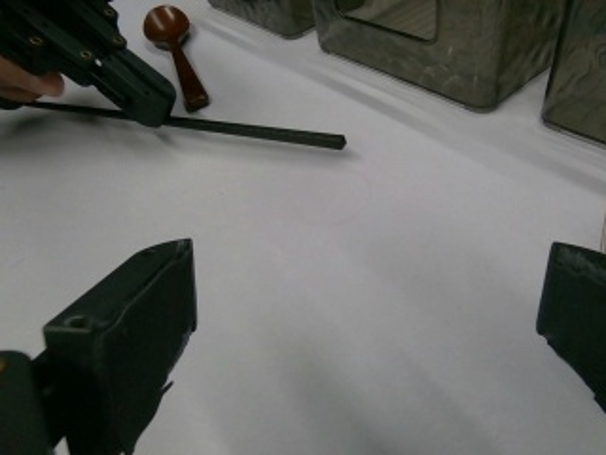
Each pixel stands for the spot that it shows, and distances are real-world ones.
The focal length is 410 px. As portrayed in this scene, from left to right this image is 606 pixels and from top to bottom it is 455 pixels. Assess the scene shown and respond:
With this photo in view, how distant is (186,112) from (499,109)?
0.199 meters

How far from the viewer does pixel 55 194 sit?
0.840ft

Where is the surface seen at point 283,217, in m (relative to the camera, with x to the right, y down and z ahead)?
(-0.009, -0.005, 0.199)

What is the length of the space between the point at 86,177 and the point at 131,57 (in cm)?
7.8

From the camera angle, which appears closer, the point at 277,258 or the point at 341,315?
the point at 341,315

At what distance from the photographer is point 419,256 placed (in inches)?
6.47

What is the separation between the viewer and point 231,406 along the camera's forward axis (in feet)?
0.469

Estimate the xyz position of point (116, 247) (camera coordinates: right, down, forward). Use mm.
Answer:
(-93, 10, 212)

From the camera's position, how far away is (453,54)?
0.690 ft

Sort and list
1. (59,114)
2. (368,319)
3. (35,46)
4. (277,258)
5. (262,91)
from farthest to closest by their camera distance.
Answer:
1. (59,114)
2. (262,91)
3. (35,46)
4. (277,258)
5. (368,319)

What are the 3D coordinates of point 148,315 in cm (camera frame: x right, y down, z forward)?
(-2.7, 1.5, 7.3)

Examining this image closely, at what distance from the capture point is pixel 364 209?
189 mm

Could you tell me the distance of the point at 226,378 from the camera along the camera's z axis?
0.494 ft

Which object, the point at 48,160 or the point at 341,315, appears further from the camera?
the point at 48,160

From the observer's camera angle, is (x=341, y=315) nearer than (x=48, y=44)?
Yes

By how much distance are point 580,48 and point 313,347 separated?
168 millimetres

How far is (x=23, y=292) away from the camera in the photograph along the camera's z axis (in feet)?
0.674

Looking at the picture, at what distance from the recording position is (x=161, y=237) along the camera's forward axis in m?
0.209

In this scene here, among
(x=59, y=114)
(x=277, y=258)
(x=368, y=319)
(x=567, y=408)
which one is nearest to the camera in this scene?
(x=567, y=408)

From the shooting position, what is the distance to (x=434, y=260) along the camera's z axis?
161 mm

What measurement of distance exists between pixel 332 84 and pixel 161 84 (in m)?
0.105

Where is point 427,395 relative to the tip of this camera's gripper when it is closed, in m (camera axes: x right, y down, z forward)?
(0.025, 0.047, 0.017)

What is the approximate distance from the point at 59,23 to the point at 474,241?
251 millimetres

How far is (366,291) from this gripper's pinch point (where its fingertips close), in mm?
52

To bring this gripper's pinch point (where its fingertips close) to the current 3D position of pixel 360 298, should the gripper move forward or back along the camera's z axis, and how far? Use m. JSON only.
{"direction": "forward", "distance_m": 0.047}

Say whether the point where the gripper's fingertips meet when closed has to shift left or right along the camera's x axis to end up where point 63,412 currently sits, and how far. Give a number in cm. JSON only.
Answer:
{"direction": "left", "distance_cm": 5.0}
